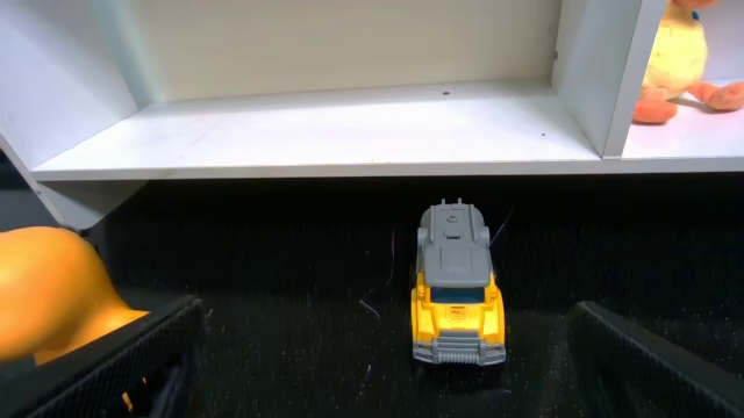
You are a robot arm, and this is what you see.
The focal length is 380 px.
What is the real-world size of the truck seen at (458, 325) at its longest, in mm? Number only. 108
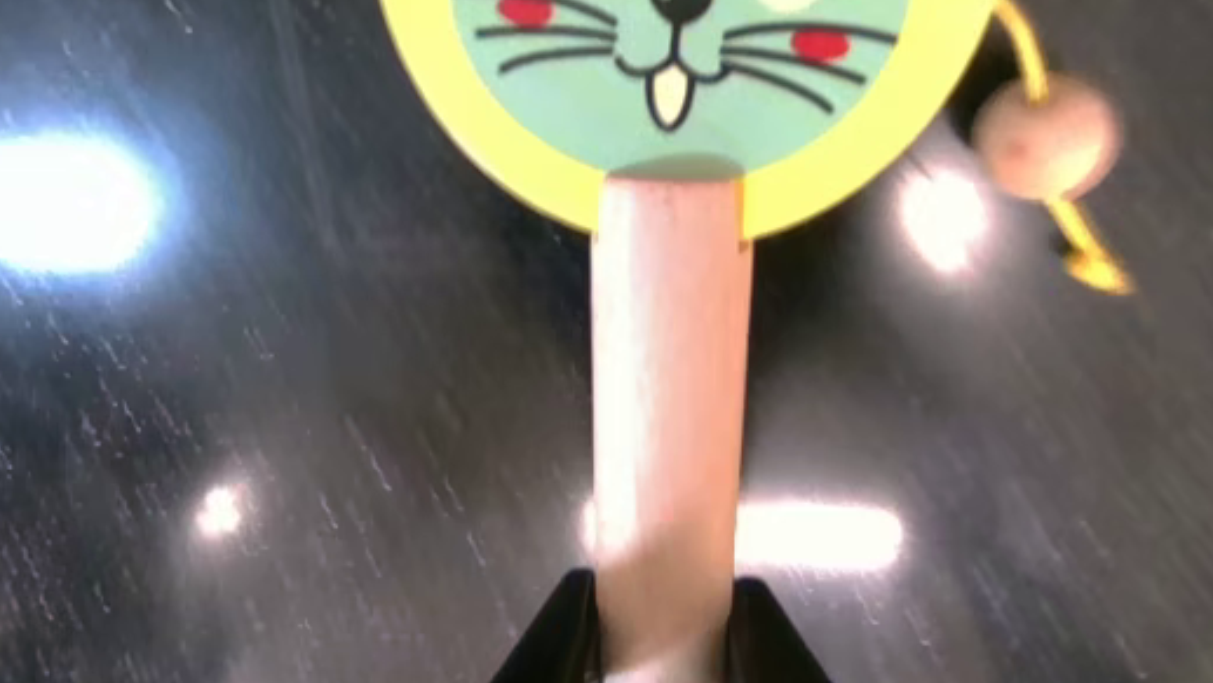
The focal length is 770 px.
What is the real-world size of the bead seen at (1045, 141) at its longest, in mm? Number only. 14
